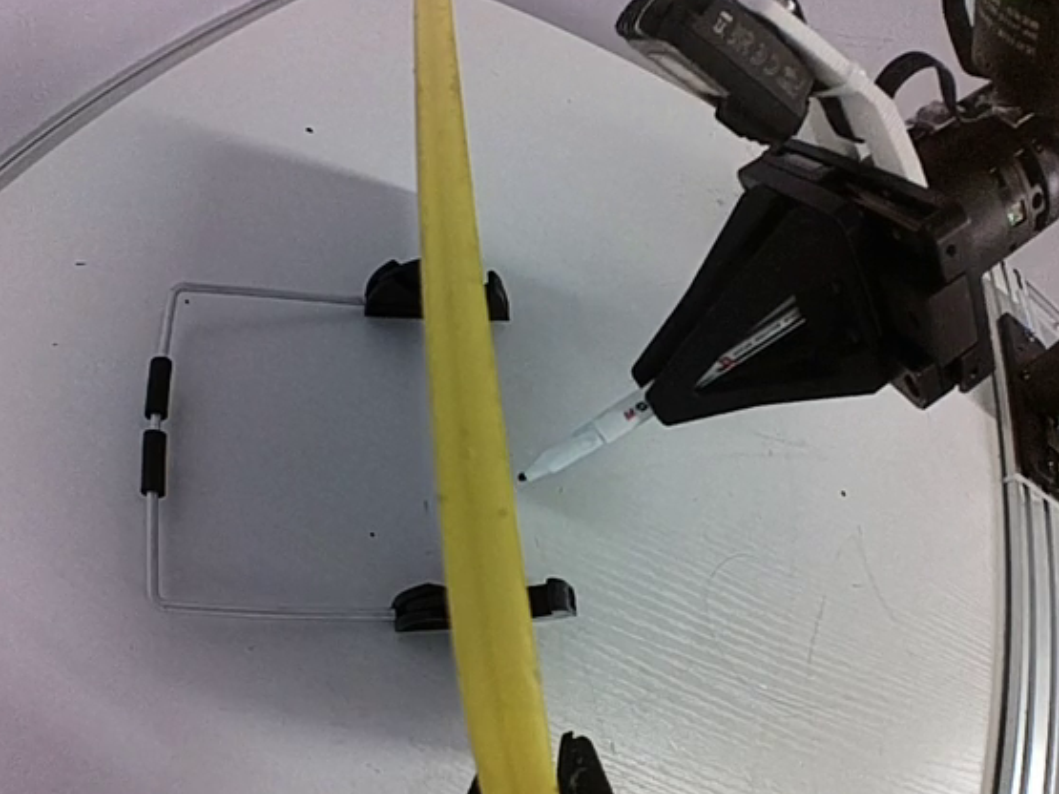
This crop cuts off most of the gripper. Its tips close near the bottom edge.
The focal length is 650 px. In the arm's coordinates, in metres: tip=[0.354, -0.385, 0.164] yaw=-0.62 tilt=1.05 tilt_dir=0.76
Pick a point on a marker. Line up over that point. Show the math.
Marker: at (592, 432)
Spot straight below the gripper: (421, 781)
Gap right in the picture ≈ 0.037 m
Gap up in the picture ≈ 0.109 m
Picture right, in the arm's axes = (cos(yaw), sin(yaw)) = (cos(-0.62), sin(-0.62)) = (0.814, -0.581)
Picture up, in the arm's axes = (-sin(yaw), cos(yaw)) = (0.581, 0.814)
Move = gap right * picture right + gap up * picture up = 0.037 * (0.814, -0.581) + 0.109 * (0.581, 0.814) = (0.093, 0.067) m
Target = tip + move = (0.354, -0.385) + (0.093, 0.067) = (0.447, -0.318) m
Length of the move = sqrt(0.093^2 + 0.067^2) = 0.115 m
Lined up to begin with (within 0.02 m)? 0.115 >= 0.02, so no
